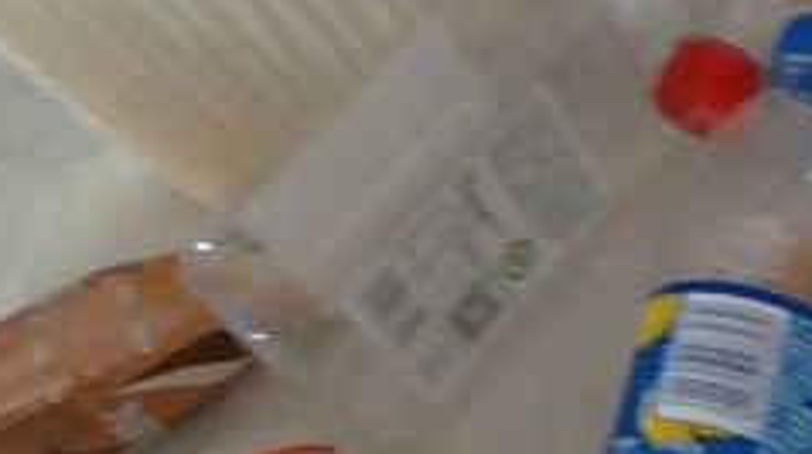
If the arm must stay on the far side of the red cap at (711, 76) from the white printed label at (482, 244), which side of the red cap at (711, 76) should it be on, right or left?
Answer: Right.
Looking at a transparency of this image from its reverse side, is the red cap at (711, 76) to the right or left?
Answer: Left.
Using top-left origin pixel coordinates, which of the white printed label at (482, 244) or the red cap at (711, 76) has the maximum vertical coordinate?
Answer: The white printed label.
